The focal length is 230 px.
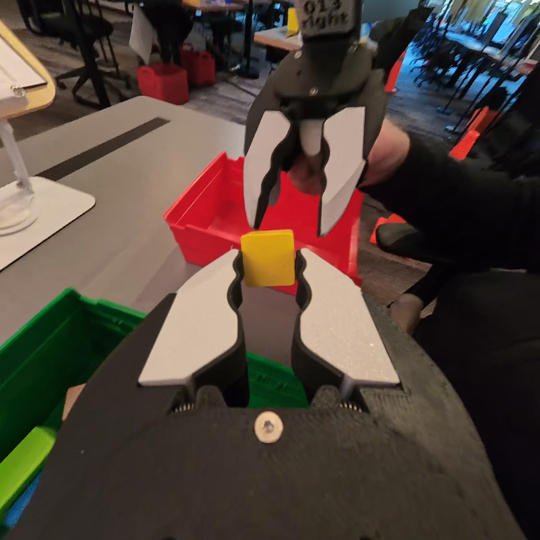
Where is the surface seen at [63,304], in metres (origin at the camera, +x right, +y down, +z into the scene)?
(-0.205, 0.034, 0.225)

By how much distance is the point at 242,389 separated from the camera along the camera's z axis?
0.879 feet

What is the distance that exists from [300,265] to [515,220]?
1.217 ft

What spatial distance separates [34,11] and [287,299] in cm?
312.9

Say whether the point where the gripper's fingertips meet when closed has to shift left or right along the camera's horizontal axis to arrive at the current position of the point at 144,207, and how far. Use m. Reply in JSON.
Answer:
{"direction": "left", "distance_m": 0.255}

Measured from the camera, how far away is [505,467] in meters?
0.20

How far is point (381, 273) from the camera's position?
1.40m

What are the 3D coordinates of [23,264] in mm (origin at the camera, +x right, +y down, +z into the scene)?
(-378, -8, 348)

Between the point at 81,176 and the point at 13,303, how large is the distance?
310 millimetres

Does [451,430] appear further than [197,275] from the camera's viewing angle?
No

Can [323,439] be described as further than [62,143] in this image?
No

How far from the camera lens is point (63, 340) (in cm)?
23.5

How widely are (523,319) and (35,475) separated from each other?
0.49 meters

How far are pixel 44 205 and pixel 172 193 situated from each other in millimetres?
225

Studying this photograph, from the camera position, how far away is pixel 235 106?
106.95 inches

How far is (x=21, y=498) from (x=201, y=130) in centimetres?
80.1

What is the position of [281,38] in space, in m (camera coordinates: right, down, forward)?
(0.069, -1.427, 1.398)

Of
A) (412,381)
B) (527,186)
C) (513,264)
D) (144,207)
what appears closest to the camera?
(412,381)

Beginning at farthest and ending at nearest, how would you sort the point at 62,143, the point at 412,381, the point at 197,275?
the point at 62,143 → the point at 197,275 → the point at 412,381

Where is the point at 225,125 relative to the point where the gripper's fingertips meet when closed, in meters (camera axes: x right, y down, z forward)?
(-0.145, -0.462, 0.599)

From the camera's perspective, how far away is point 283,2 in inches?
158.11

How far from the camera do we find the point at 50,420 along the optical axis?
0.24m

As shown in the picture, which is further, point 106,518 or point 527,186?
point 527,186

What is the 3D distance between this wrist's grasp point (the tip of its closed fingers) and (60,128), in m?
0.80

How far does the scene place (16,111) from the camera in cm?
32.1

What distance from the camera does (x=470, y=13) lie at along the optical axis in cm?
441.3

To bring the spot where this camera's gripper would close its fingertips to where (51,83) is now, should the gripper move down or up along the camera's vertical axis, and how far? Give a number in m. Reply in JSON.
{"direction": "up", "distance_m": 0.285}
